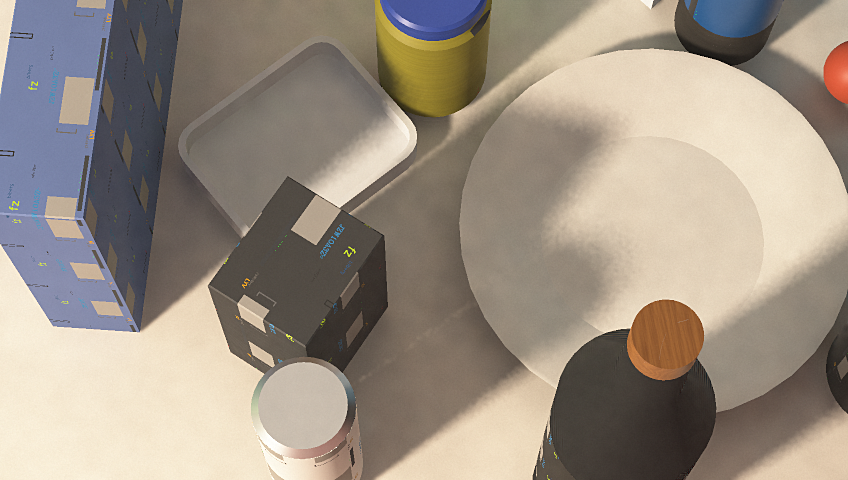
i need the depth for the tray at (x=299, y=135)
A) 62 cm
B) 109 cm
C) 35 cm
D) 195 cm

B) 109 cm

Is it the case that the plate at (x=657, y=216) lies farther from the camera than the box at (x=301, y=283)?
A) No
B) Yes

B) Yes

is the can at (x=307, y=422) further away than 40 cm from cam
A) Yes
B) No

A) Yes

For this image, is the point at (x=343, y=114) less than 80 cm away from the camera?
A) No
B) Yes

A) No

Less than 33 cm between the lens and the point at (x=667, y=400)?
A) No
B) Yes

A) No

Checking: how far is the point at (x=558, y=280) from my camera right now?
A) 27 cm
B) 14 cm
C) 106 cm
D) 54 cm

C) 106 cm

